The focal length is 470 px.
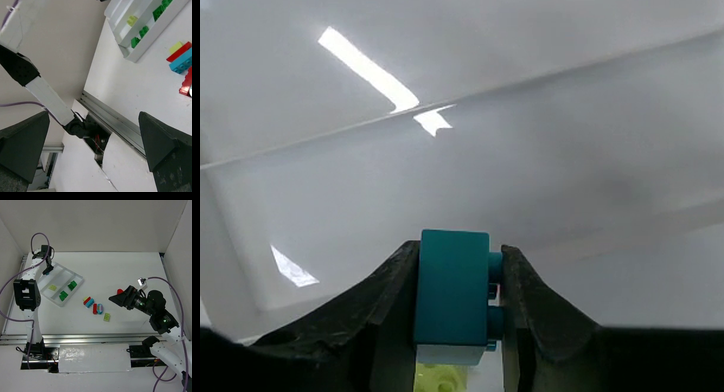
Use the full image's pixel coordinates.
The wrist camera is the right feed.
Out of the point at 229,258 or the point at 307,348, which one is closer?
the point at 307,348

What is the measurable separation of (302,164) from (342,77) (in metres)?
0.046

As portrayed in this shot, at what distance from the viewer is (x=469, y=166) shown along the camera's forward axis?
22.4cm

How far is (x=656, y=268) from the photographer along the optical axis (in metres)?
0.230

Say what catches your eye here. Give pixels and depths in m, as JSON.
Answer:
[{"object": "lime brick", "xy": [439, 383], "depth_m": 0.225}, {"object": "teal brick", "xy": [453, 297], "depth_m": 0.121}]

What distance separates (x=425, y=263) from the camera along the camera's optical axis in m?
0.125

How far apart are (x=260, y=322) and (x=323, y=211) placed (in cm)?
7.0

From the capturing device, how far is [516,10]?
0.687ft

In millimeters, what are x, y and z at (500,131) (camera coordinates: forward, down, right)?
(221, -31, 18)

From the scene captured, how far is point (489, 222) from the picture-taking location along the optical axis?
22.9 cm

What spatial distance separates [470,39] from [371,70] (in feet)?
0.158

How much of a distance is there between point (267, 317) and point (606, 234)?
179 mm

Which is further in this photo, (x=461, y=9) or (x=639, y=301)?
(x=639, y=301)

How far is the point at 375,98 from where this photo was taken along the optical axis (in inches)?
8.67

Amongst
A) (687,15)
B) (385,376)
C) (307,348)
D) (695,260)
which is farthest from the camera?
(695,260)

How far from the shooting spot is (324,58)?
21.8 centimetres

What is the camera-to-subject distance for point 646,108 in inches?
8.47

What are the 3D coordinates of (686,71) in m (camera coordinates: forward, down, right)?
(0.211, -0.058, 0.104)
